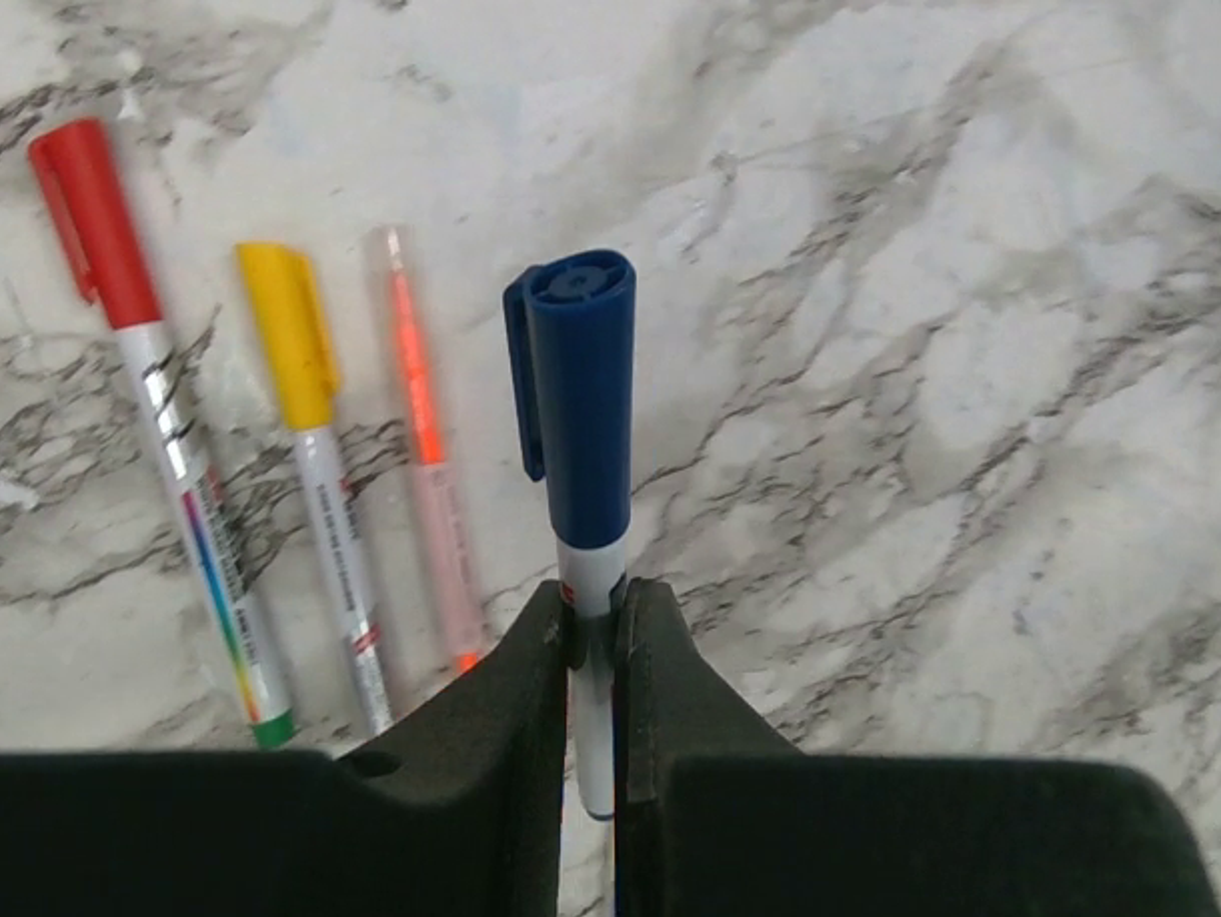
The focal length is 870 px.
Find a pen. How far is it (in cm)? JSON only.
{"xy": [273, 269], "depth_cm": 18.7}
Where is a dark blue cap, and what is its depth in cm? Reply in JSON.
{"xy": [569, 301], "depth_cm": 9.1}
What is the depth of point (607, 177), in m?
0.220
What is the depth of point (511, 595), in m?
0.227
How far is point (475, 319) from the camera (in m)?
0.214
